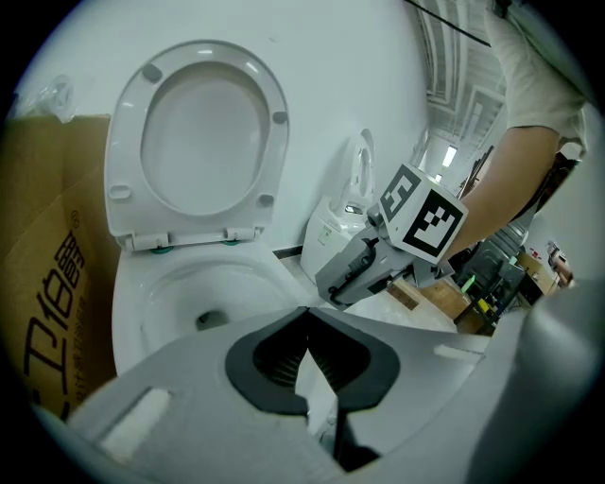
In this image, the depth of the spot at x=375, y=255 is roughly 6.7 in.
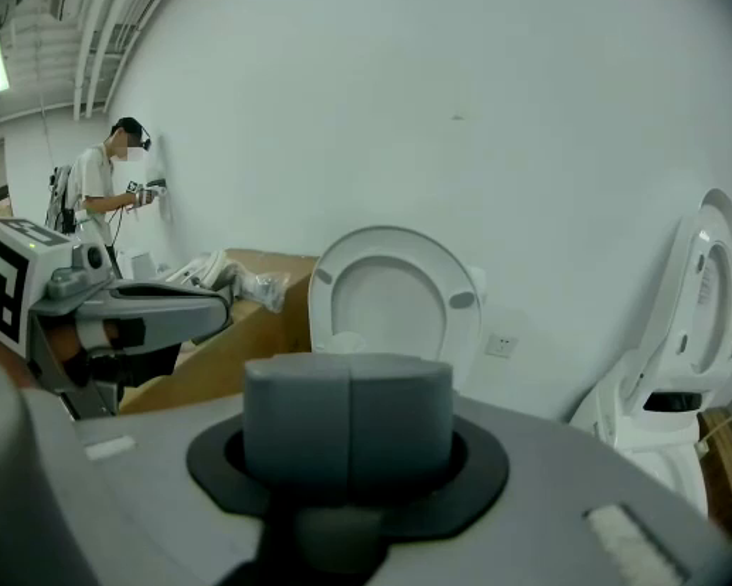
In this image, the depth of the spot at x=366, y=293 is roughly 16.6 in.
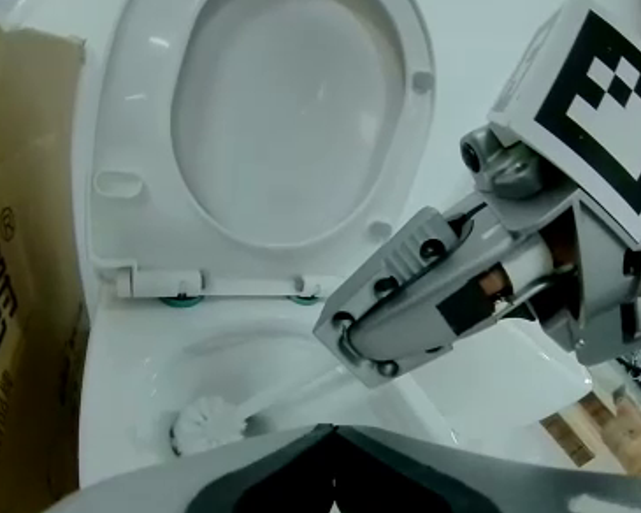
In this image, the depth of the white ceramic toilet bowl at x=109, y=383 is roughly 6.8 in.
